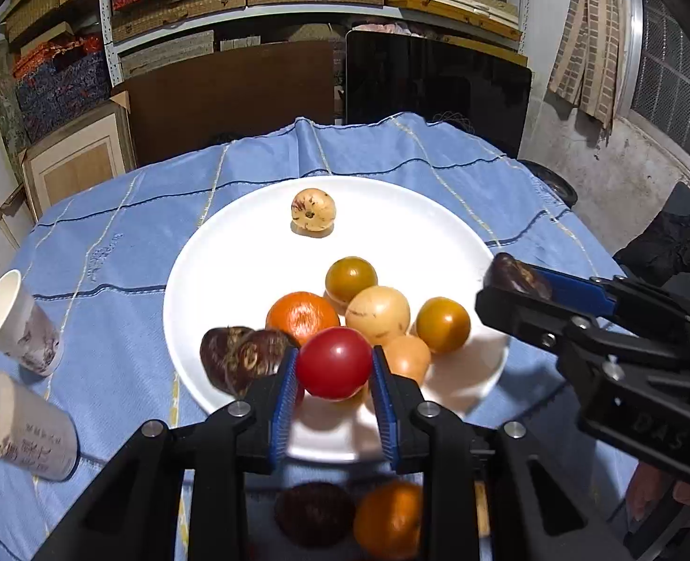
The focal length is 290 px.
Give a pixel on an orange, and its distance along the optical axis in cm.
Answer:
(388,519), 9.8 cm

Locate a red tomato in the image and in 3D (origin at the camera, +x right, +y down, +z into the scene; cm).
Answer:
(334, 361), at (-0.4, 3.0, 10.3)

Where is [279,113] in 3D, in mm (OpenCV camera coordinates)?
(-251, -660, 986)

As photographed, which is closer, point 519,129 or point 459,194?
point 459,194

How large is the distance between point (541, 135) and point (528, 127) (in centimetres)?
9.7

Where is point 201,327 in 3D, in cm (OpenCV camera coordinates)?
(-10.0, 3.3, 18.2)

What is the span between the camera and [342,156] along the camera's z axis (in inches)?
15.09

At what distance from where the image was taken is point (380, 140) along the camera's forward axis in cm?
42.3

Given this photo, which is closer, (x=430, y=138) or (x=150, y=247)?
(x=150, y=247)

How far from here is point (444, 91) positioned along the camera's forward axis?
0.985 metres

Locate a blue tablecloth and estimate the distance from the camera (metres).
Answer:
(116, 236), 0.270 metres

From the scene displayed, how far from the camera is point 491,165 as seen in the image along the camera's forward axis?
1.295 ft

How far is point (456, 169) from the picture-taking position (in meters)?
0.386

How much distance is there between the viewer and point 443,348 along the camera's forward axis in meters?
0.172

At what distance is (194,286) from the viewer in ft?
0.651

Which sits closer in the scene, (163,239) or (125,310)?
(125,310)

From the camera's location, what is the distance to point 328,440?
0.451ft

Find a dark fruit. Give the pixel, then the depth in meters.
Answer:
(313, 514), 0.110 meters

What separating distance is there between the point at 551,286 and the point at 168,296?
0.234 meters

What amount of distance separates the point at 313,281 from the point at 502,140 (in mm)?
1492

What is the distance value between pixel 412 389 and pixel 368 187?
23.2 centimetres
